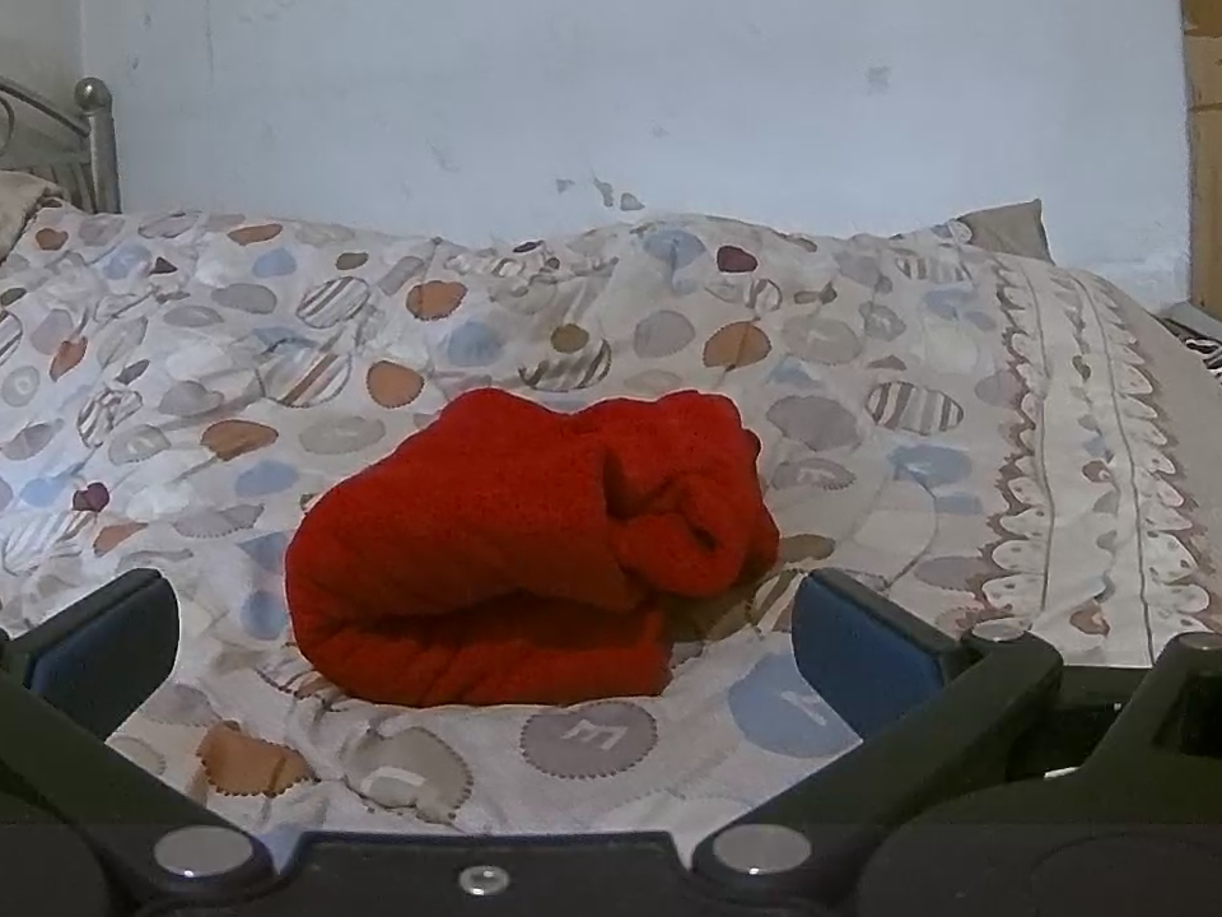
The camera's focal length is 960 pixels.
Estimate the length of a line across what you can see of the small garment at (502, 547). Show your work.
True size: about 24.9 cm
Endpoints: (286, 551), (779, 542)
Apparent size = sqrt((779 - 286)^2 + (551 - 542)^2) = 493 px
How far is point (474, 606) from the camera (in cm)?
42.7
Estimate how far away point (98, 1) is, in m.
2.082
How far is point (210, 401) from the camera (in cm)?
80.0
